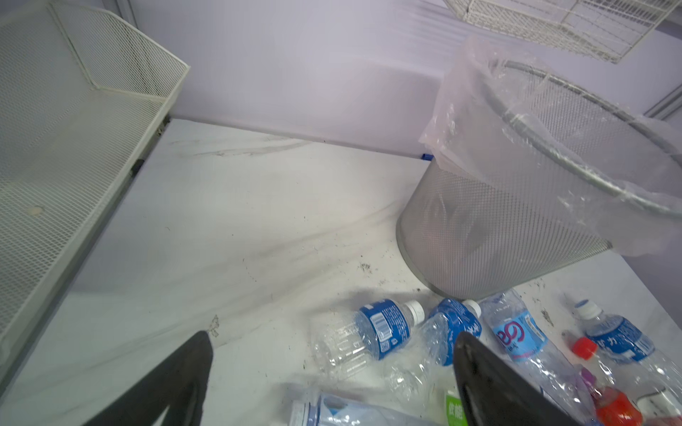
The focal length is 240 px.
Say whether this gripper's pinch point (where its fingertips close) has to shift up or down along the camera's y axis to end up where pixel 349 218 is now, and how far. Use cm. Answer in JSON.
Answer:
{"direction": "up", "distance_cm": 3.5}

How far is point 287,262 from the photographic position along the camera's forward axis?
15.57 inches

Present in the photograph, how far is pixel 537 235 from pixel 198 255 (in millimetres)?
461

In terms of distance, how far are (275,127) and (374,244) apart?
365 mm

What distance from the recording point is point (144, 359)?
285 millimetres

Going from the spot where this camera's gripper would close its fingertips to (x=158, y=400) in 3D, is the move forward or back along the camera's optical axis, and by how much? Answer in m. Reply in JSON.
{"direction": "back", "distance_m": 0.028}

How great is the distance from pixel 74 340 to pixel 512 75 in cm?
68.1

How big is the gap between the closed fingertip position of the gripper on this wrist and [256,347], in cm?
27.3

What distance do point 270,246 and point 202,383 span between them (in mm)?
324

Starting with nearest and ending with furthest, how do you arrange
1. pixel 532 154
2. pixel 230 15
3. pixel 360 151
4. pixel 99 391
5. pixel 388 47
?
pixel 532 154 < pixel 99 391 < pixel 230 15 < pixel 388 47 < pixel 360 151

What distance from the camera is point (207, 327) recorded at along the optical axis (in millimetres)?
318

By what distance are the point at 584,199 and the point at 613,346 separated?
1.196 ft

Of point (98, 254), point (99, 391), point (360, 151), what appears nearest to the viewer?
point (99, 391)

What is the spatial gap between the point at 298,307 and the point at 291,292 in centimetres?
2.5

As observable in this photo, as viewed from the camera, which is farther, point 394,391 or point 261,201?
point 261,201

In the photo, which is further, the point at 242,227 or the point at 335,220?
the point at 335,220

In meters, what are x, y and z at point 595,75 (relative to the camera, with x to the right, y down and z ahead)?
(0.593, -0.284, 0.543)

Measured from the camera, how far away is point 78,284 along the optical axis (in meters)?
0.31

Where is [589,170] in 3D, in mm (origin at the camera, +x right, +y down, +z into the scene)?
(225, -32, 211)

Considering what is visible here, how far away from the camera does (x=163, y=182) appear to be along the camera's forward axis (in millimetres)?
430

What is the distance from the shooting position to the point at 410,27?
457 millimetres

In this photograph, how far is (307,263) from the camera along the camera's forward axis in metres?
0.40

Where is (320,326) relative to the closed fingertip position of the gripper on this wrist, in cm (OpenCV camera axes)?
(-2.0, 10.9, 25.6)

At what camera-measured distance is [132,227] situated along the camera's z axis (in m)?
0.37

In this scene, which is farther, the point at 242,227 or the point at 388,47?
the point at 388,47

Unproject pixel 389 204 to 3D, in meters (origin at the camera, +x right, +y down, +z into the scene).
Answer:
(0.119, -0.011, 0.527)

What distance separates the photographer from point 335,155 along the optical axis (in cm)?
58.1
